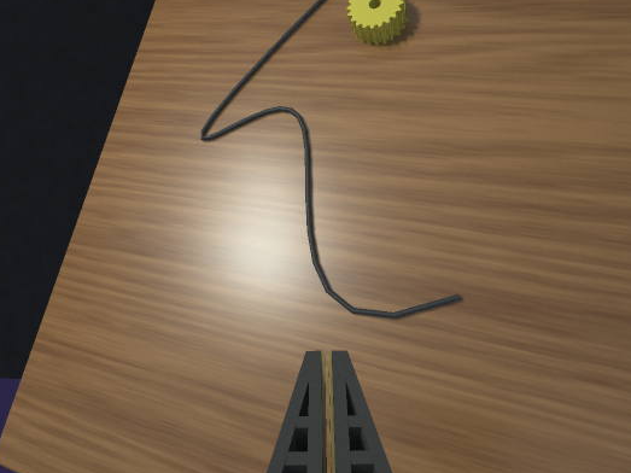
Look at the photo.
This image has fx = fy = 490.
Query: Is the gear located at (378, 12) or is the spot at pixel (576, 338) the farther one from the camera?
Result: The gear located at (378, 12) lies farther out.
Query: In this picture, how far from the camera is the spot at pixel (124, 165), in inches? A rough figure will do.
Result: 16 in, roughly.
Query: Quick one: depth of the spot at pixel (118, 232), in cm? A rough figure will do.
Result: The camera is 40 cm from the spot at pixel (118, 232).
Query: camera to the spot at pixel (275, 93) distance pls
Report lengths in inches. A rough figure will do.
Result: It's about 15 in away.
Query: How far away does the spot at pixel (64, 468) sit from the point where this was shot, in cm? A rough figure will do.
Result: Somewhere near 35 cm.
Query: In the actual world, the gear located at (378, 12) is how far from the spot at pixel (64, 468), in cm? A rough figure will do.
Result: Roughly 40 cm.
